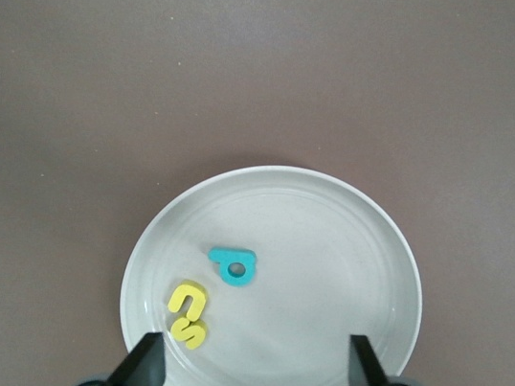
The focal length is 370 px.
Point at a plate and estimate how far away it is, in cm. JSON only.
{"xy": [265, 378], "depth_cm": 27.6}
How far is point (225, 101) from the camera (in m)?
0.24
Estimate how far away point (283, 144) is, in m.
0.24
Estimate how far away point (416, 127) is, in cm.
24.7
